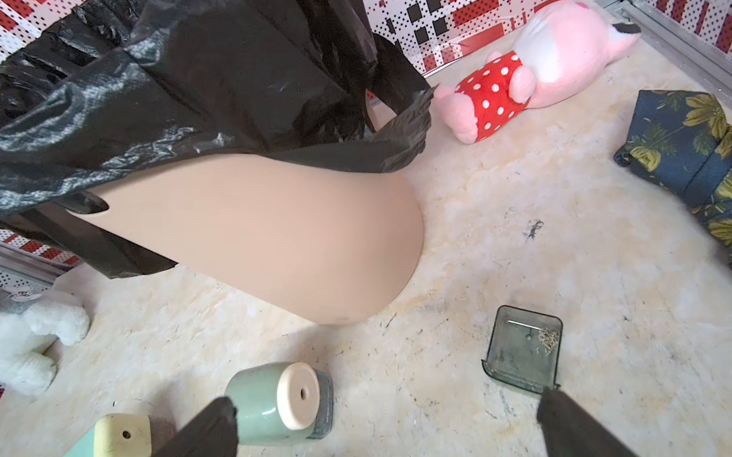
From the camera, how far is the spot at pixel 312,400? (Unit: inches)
The depth is 11.6 inches.
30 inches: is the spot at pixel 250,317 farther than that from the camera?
No
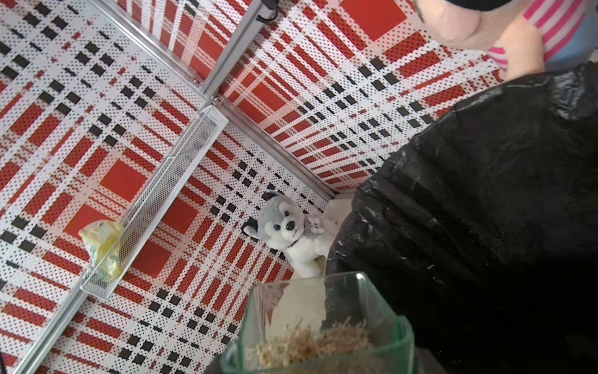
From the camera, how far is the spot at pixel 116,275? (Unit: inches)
The depth is 26.1 inches.
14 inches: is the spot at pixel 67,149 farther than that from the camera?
Yes
